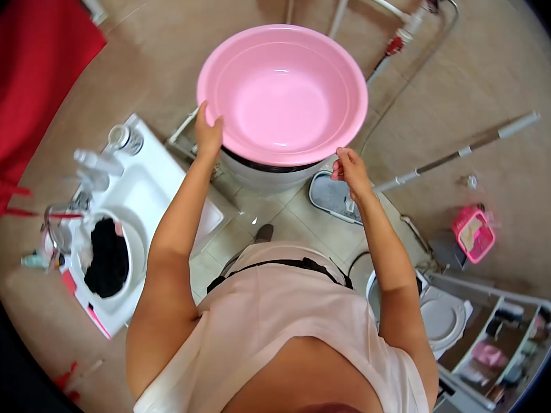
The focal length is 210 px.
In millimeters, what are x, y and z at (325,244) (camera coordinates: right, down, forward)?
(347, 265, 1436)

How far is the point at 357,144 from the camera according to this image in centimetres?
123.4

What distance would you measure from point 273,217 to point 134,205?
88.9cm

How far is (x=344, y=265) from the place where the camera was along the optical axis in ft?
4.747

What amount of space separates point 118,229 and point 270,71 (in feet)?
2.309

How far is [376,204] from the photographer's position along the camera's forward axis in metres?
0.403

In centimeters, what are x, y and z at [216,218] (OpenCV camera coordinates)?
(-17.3, 3.5, 61.0)

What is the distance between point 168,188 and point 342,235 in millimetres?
1142

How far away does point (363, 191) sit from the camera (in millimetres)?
420

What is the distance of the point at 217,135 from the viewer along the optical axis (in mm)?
446

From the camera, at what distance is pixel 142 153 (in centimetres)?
60.4

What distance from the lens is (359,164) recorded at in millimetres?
441

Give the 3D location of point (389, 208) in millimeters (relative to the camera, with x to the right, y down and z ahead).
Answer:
(918, 27, 1522)

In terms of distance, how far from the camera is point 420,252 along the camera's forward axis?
1.469 meters

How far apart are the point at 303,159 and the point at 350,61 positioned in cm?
33.8

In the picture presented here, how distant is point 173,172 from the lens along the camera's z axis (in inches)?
24.12
